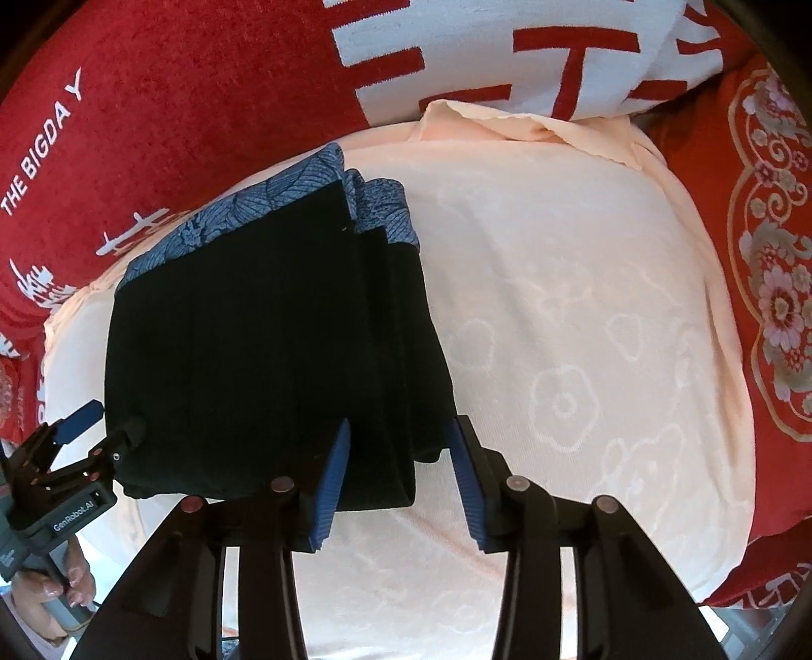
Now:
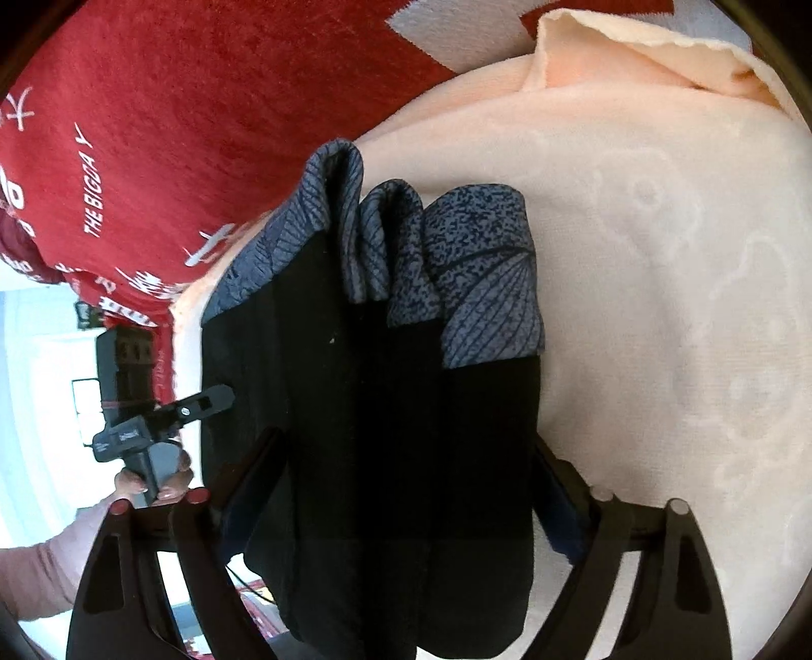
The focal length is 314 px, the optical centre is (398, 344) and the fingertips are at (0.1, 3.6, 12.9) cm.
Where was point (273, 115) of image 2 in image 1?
[256, 119]
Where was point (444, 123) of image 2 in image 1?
[359, 153]
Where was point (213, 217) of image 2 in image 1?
[156, 196]
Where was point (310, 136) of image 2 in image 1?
[270, 145]
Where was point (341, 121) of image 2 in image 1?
[296, 139]
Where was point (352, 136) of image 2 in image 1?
[299, 152]
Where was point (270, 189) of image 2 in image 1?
[216, 181]
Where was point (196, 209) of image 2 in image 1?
[144, 184]
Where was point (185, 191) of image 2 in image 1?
[147, 164]
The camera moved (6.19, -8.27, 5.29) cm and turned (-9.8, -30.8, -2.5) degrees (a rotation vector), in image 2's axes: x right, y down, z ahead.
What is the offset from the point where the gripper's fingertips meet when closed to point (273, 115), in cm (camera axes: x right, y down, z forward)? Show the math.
Same point in image 1: (256, 119)
Lens distortion: too large to triangulate
Depth by eye ≈ 11.9 cm
Right of the camera ≈ -6.4 cm
Down from the camera ≈ -11.7 cm
From the fingertips = (right, down, depth) - fingertips = (-6.4, -11.7, 11.9) - (0.1, 3.6, 12.9) = (-6.5, -15.3, -1.0) cm
Between the fingers? no
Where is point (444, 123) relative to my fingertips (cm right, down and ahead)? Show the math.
Same point in image 1: (359, 153)
Lens distortion: too large to triangulate
Depth by eye ≈ 11.7 cm
Right of the camera ≈ 2.1 cm
Down from the camera ≈ -10.2 cm
From the fingertips = (right, down, depth) - fingertips = (2.1, -10.2, 11.7) - (0.1, 3.6, 12.9) = (2.0, -13.8, -1.2) cm
Between the fingers? no
